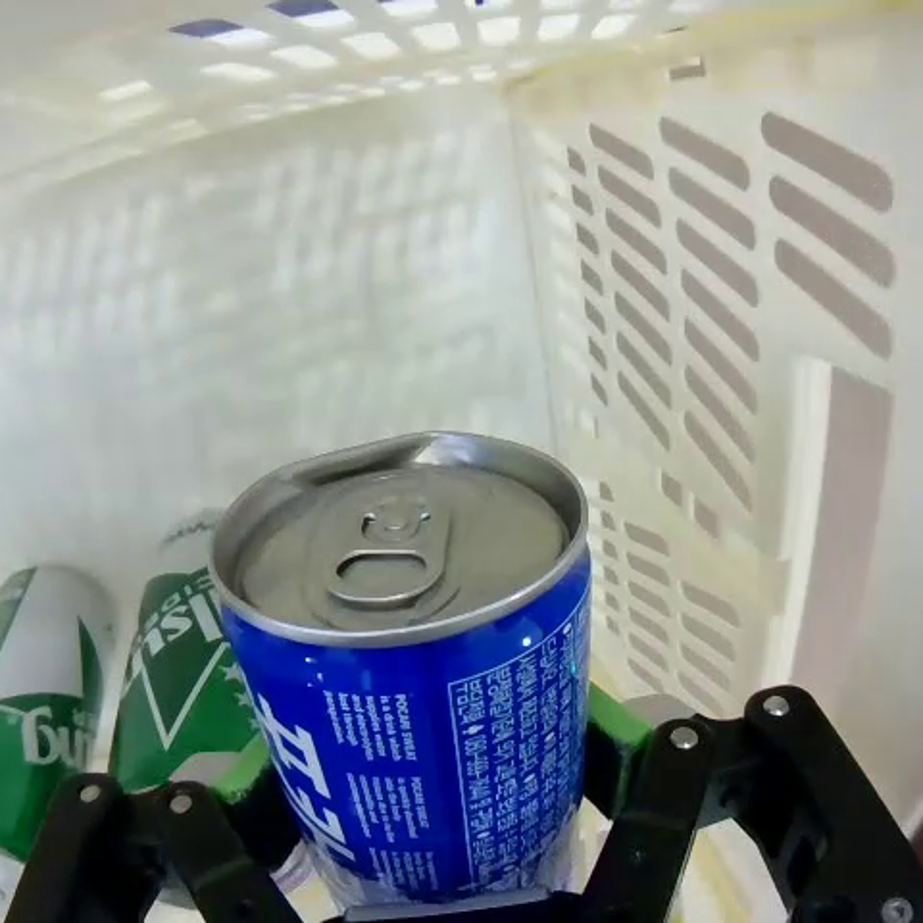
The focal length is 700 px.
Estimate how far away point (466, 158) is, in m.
0.210
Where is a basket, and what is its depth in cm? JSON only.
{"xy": [112, 260], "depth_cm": 20.7}
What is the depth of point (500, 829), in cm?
9.8
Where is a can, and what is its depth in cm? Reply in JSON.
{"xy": [404, 577], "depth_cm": 9.1}
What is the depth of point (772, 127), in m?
0.097
